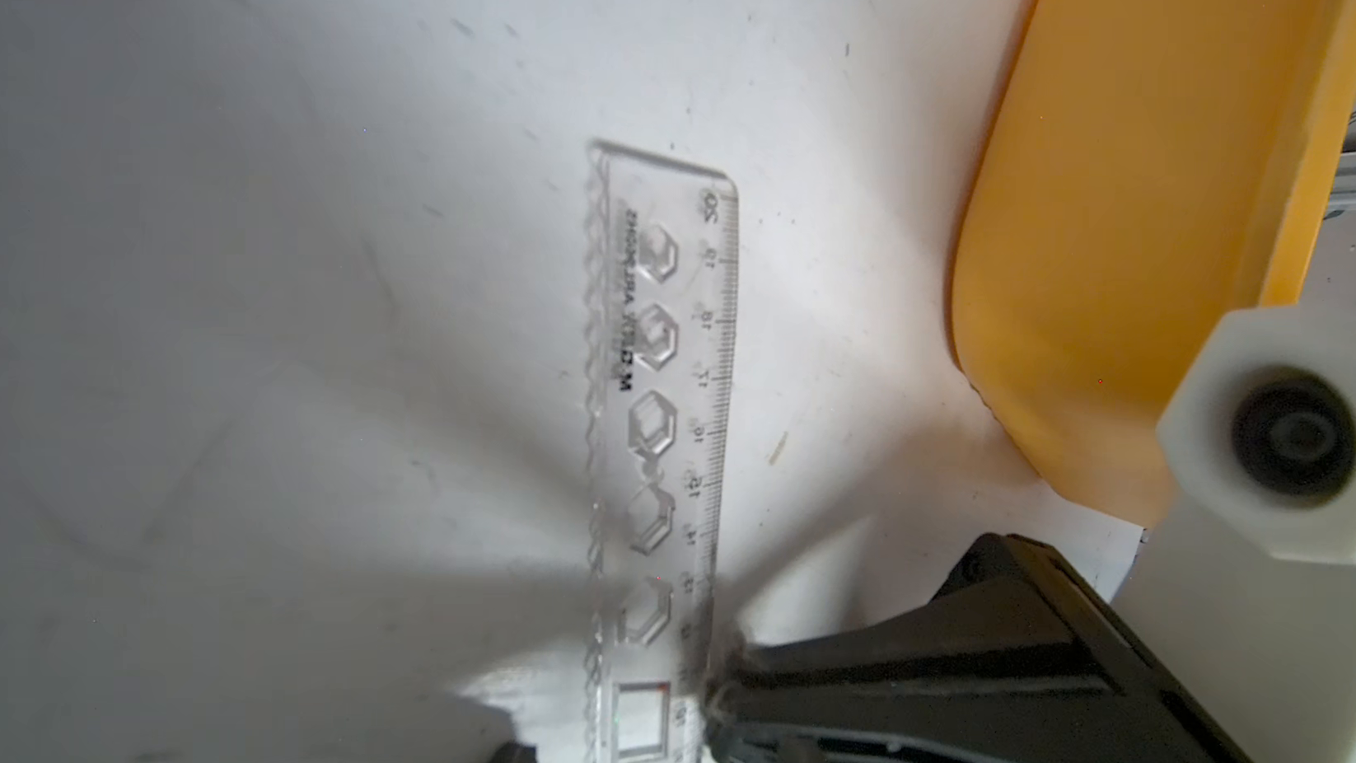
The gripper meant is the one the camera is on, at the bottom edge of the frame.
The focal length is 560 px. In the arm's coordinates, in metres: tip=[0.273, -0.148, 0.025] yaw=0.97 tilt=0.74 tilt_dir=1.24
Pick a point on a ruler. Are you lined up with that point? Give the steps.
Ruler: pixel (659, 477)
Going straight down, the gripper lands at: (604, 710)
Gap right in the image ≈ 0.013 m
Gap up in the image ≈ 0.041 m
Image right, in the arm's axes = (cos(yaw), sin(yaw)) = (cos(0.97), sin(0.97)) = (0.565, 0.825)
Image up, in the arm's axes = (-sin(yaw), cos(yaw)) = (-0.825, 0.565)
Move = gap right × image right + gap up × image up = 0.013 × (0.565, 0.825) + 0.041 × (-0.825, 0.565) = (-0.026, 0.034) m
Target = tip + move = (0.273, -0.148) + (-0.026, 0.034) = (0.247, -0.114) m
Length of the move = √((-0.026)² + 0.034²) = 0.043 m
Lined up (within 0.02 m)? 0.043 ≥ 0.02, so no
